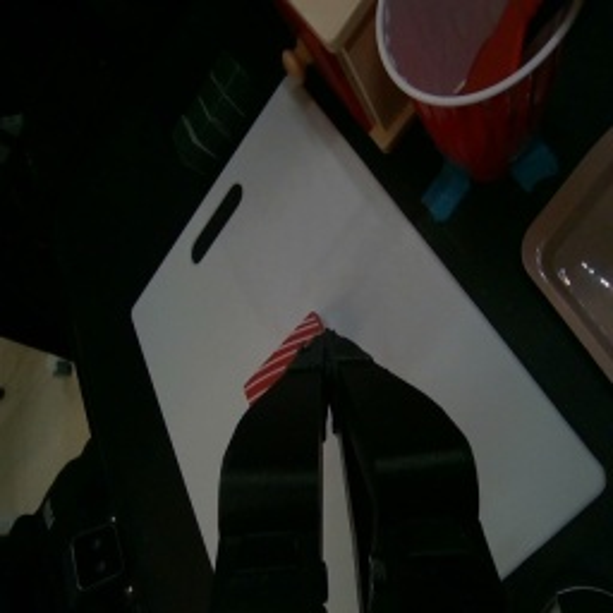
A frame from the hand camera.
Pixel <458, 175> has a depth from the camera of 12 in.
